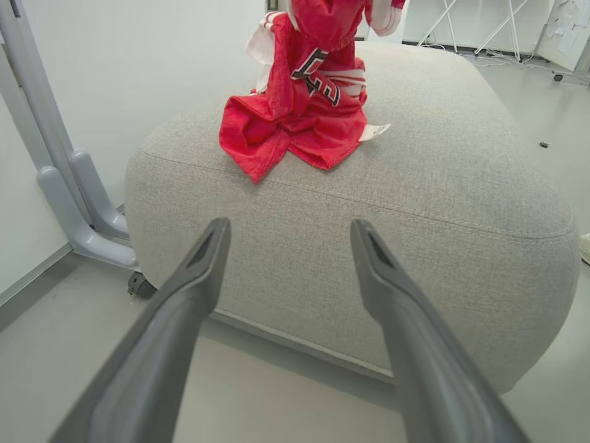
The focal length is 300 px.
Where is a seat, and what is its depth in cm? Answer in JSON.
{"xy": [410, 203], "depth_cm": 28.1}
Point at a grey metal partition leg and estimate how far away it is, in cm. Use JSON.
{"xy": [72, 203], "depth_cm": 54.9}
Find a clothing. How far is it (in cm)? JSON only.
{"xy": [305, 111], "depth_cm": 34.5}
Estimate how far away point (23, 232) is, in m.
0.486
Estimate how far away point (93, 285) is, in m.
0.580
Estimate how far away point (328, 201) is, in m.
0.297
